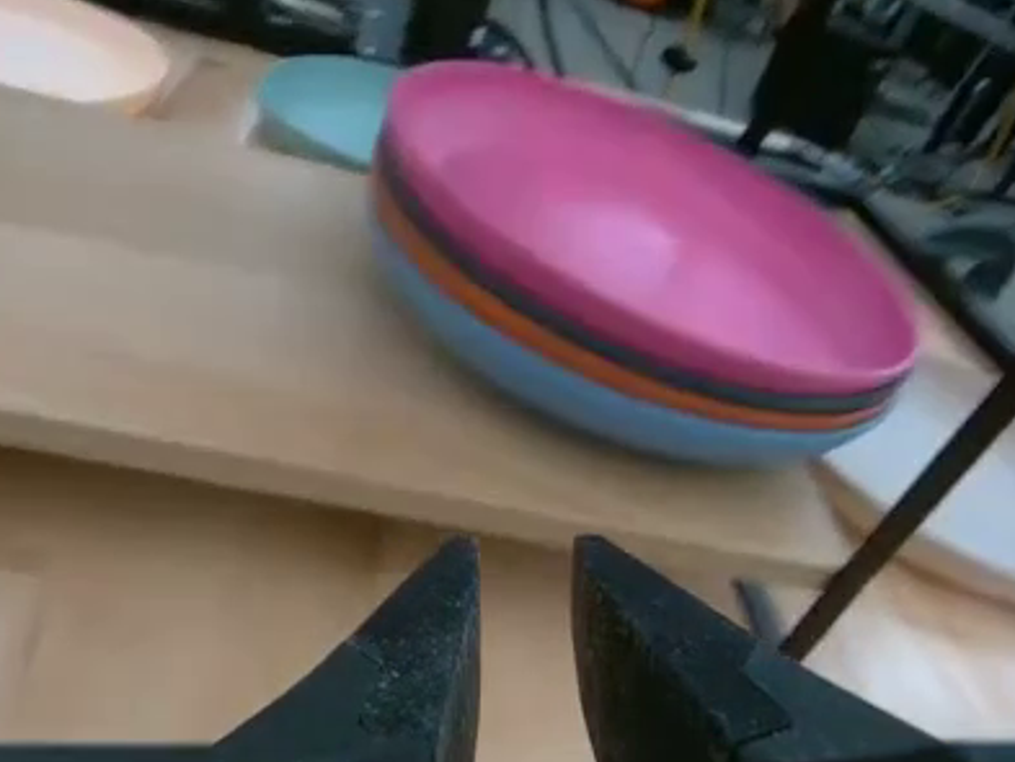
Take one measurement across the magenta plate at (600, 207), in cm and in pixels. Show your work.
Physical size ≈ 17.9 cm
Edge pixels: (391, 99), (907, 371)
Size in pixels = √((907 − 391)² + (371 − 99)²) = 583 px
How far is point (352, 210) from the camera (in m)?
0.34
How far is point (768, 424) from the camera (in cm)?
22.4
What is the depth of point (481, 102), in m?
0.31
